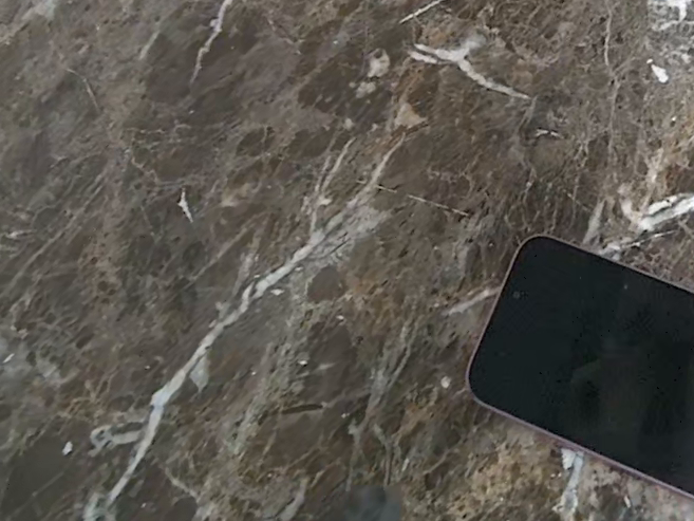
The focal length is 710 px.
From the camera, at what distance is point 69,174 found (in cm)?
41.5

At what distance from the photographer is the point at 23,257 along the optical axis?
406 mm

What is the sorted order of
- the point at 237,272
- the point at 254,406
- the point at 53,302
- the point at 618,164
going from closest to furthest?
the point at 618,164
the point at 254,406
the point at 237,272
the point at 53,302

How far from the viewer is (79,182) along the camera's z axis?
0.41 m

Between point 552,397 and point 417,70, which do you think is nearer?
point 552,397

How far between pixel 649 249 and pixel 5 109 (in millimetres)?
342

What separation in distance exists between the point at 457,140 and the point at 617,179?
8.1 cm

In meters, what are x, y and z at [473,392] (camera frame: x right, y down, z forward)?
(0.051, 0.049, 0.297)

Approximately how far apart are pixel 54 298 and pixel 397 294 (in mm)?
157

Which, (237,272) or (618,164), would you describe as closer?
(618,164)

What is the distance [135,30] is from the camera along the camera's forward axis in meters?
0.44

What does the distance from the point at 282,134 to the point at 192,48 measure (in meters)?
0.08

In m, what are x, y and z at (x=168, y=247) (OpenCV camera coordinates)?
(-0.076, -0.009, 0.381)

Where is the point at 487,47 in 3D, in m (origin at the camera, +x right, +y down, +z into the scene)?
(0.069, -0.102, 0.360)

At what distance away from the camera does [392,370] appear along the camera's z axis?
32.3 cm

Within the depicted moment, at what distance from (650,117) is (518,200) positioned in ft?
0.24

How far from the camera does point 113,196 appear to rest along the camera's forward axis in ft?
1.32

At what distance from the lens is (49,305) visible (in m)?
0.39

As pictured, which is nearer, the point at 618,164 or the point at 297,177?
the point at 618,164

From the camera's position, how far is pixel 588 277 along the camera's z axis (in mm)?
294

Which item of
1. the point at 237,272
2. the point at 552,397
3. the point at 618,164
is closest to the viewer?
the point at 552,397

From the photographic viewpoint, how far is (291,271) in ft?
1.17

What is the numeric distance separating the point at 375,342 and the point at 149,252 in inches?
4.70
